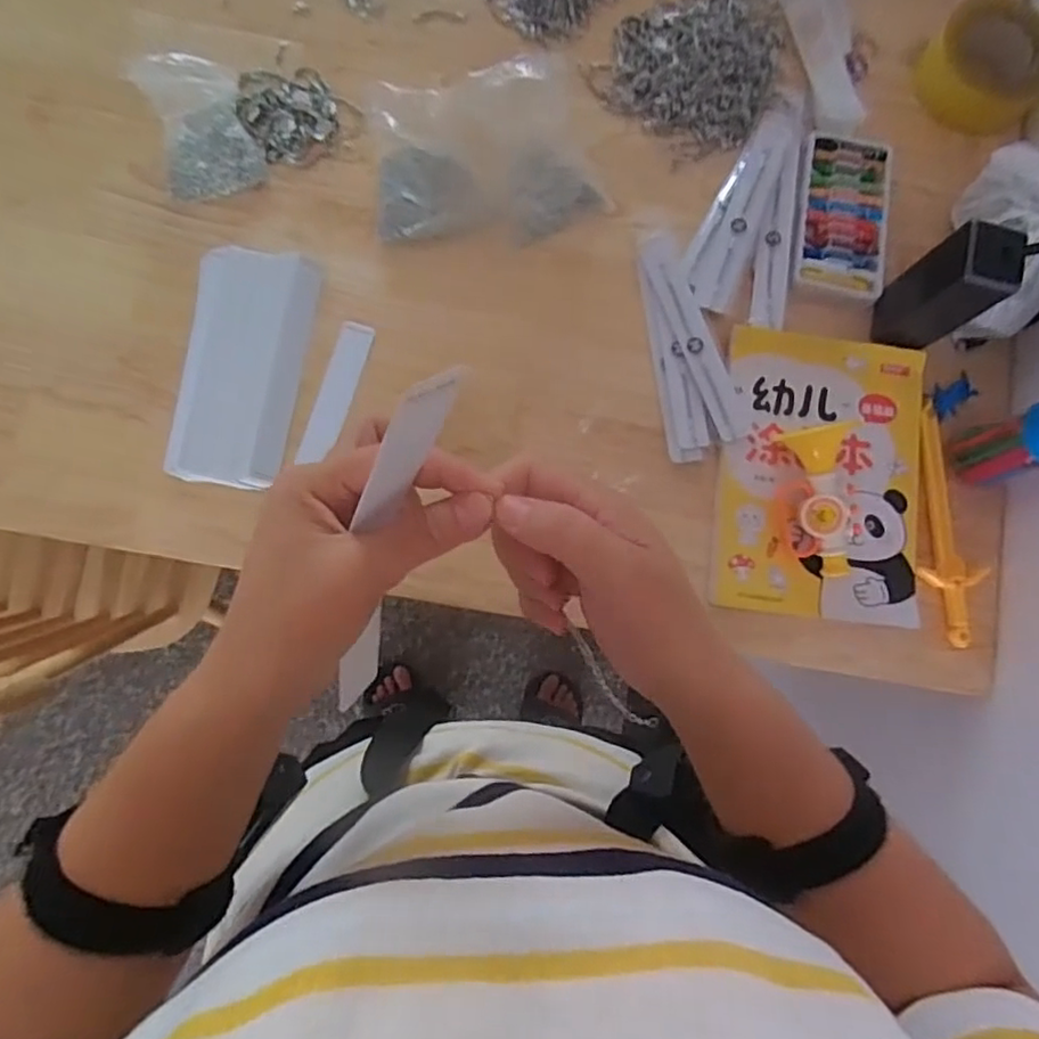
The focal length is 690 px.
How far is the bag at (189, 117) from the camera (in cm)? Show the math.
Opposite edges: (172, 52), (226, 197)
Physical size ≈ 13.8 cm
Apparent size = √((226 − 172)² + (197 − 52)²) = 155 px
Distance = focal length × physical size ÷ apparent size = 690 × 13.8 ÷ 155 = 61.4 cm
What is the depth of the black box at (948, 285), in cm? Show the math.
Opposite edges: (870, 336), (1026, 236)
Physical size ≈ 15.8 cm
Apparent size = √((1026 − 870)² + (336 − 236)²) = 185 px
Distance = focal length × physical size ÷ apparent size = 690 × 15.8 ÷ 185 = 58.9 cm
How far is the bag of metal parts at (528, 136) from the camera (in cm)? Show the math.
Opposite edges: (498, 63), (553, 234)
Physical size ≈ 16.3 cm
Apparent size = √((553 − 498)² + (234 − 63)²) = 180 px
Distance = focal length × physical size ÷ apparent size = 690 × 16.3 ÷ 180 = 62.5 cm
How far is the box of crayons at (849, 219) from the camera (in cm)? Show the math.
Opposite edges: (854, 140), (837, 294)
Physical size ≈ 14.9 cm
Apparent size = √((854 − 837)² + (294 − 140)²) = 155 px
Distance = focal length × physical size ÷ apparent size = 690 × 14.9 ÷ 155 = 66.3 cm
